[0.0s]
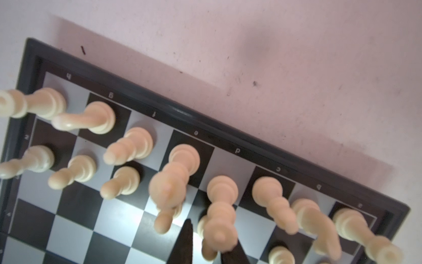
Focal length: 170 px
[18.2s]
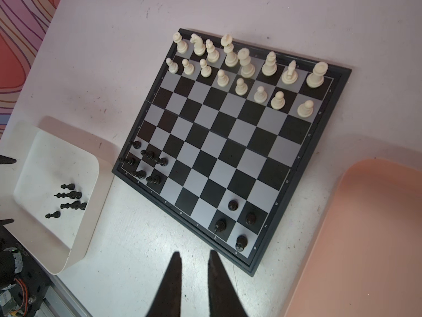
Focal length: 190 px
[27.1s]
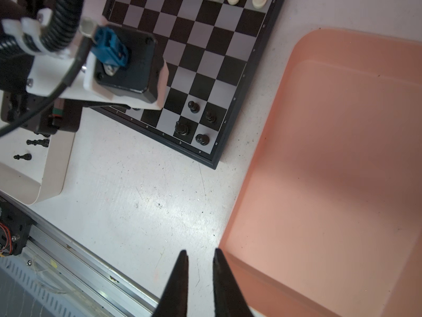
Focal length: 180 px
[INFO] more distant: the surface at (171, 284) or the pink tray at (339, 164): the pink tray at (339, 164)
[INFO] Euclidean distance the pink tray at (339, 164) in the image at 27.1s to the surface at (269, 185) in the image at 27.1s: 76 mm
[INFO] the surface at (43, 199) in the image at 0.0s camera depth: 111 mm
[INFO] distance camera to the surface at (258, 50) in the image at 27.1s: 209 mm
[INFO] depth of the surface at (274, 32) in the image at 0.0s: 114 mm
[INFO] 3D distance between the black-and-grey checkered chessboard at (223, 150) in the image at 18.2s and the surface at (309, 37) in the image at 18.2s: 186 mm
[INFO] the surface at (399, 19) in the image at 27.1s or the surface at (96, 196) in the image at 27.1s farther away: the surface at (96, 196) in the image at 27.1s
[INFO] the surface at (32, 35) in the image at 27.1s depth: 78 mm
